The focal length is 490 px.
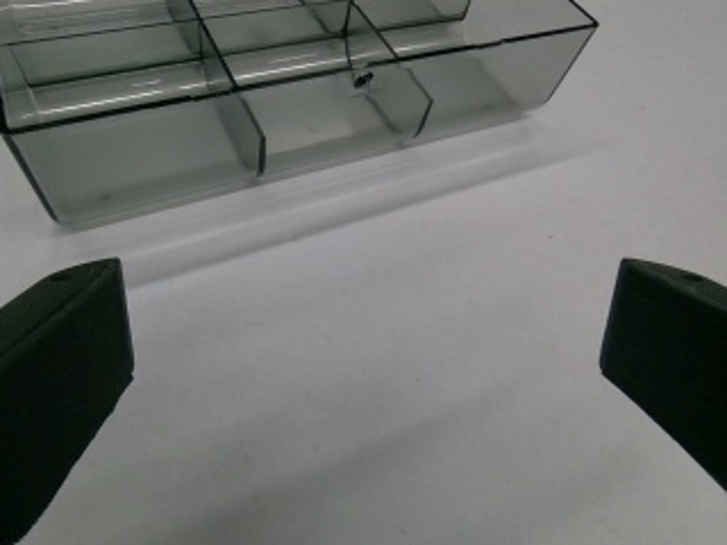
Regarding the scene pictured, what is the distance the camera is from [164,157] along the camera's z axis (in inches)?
5.30

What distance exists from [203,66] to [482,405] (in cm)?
15.5

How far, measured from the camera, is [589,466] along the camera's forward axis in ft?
0.440

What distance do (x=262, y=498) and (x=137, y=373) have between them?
4.4 centimetres

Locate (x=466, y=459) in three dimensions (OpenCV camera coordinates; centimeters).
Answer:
(2.6, 4.8, 12.8)

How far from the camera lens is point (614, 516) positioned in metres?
0.128

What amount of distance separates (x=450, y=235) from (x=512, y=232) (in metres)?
0.023

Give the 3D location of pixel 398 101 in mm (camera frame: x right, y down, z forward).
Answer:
(11, -55, 160)

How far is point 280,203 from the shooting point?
6.27 inches

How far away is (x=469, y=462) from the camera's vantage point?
0.128m

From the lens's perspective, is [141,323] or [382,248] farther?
[382,248]

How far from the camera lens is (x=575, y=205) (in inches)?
7.24

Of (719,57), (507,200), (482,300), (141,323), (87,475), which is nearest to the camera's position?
(87,475)

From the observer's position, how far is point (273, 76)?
7.50 inches

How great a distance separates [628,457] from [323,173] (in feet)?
0.408

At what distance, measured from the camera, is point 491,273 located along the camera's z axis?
161 millimetres

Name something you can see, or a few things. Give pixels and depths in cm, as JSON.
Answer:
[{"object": "box", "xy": [251, 103], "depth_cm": 13.1}]

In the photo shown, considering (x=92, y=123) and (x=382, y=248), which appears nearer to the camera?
(x=92, y=123)
